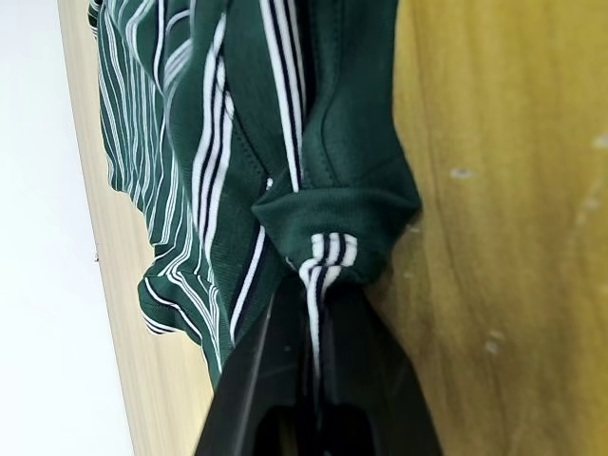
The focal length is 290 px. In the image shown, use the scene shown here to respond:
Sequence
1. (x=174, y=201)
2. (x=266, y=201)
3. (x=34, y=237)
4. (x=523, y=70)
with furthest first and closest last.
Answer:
(x=34, y=237)
(x=174, y=201)
(x=266, y=201)
(x=523, y=70)

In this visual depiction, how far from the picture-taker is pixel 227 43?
0.081 m

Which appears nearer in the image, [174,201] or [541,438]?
[541,438]

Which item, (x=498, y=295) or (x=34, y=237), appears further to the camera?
(x=34, y=237)

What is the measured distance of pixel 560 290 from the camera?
0.201ft

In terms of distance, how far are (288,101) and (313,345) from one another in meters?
0.063

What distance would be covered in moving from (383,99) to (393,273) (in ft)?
0.148

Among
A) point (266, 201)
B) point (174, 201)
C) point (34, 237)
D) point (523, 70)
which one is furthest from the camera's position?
point (34, 237)

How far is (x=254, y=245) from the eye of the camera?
9.3 centimetres

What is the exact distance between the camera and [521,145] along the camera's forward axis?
0.206 ft

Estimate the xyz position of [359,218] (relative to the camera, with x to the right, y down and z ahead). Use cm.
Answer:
(1.3, -0.7, 7.2)

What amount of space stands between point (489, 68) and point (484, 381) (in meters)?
0.074

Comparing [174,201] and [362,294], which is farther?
[174,201]

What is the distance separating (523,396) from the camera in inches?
2.67

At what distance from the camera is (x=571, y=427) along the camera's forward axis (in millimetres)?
62

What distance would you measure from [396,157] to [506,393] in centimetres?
6.4

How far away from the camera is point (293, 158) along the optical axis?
0.079 meters

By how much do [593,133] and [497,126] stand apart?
1.7 cm

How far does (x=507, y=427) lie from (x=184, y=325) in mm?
174

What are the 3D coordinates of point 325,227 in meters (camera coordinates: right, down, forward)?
(0.004, -0.005, 0.074)

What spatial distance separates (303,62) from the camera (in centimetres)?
7.3

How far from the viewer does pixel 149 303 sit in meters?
0.204

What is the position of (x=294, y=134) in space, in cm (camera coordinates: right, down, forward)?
(-0.4, -3.0, 7.8)
